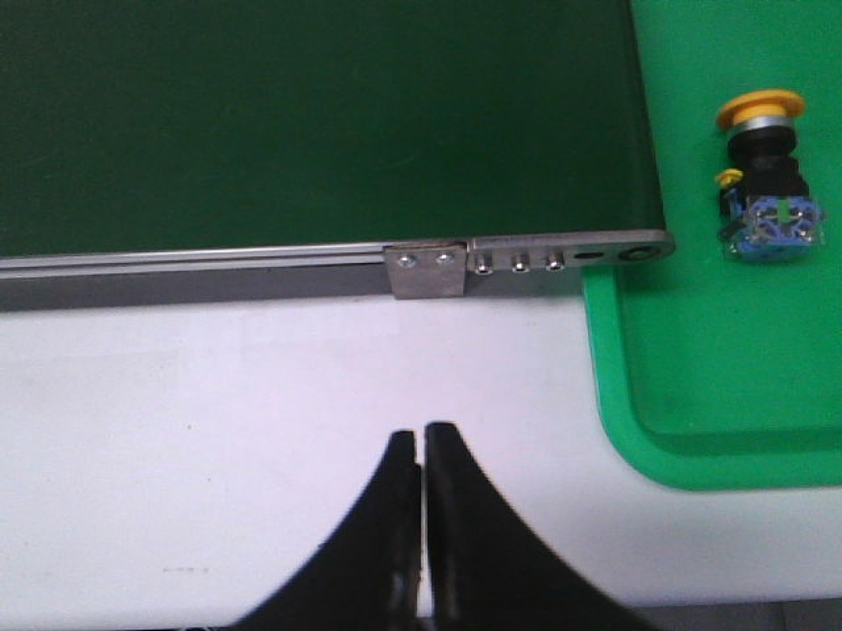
distance from fingertips to the green tray at [717, 351] ... 23.1 centimetres
depth reading for the metal bracket at [422, 270] ... 26.8 centimetres
